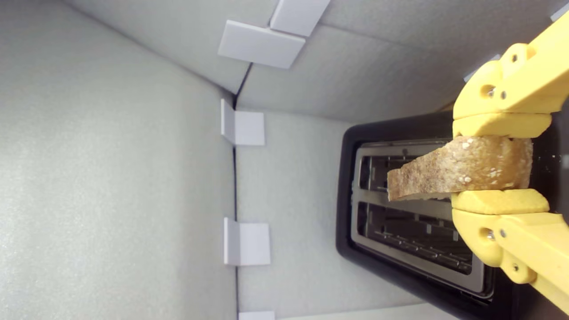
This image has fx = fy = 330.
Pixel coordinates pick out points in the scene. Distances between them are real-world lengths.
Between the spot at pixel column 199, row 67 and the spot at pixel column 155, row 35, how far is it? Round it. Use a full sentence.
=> The estimated distance from the spot at pixel column 199, row 67 to the spot at pixel column 155, row 35 is 10 cm.
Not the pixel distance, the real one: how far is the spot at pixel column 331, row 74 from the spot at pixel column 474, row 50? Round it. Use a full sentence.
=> As the crow flies, the spot at pixel column 331, row 74 to the spot at pixel column 474, row 50 is 24 cm.
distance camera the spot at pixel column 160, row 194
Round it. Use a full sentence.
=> The spot at pixel column 160, row 194 has a depth from the camera of 47 cm.
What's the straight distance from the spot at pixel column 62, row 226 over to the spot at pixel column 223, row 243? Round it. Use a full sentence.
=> The 3D distance between the spot at pixel column 62, row 226 and the spot at pixel column 223, row 243 comes to 26 cm.
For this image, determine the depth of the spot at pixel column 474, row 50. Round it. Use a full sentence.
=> Relative to the camera, the spot at pixel column 474, row 50 sits at a depth of 57 cm.
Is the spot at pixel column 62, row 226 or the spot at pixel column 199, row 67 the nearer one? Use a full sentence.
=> Of the spot at pixel column 62, row 226 and the spot at pixel column 199, row 67, the shallower in depth is the spot at pixel column 62, row 226.
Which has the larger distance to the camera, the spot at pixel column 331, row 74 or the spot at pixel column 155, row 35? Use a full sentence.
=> Between the spot at pixel column 155, row 35 and the spot at pixel column 331, row 74, the one that lies farther from the camera is the spot at pixel column 331, row 74.
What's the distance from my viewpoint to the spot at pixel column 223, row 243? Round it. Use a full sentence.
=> The z-distance from the camera to the spot at pixel column 223, row 243 is 57 cm.
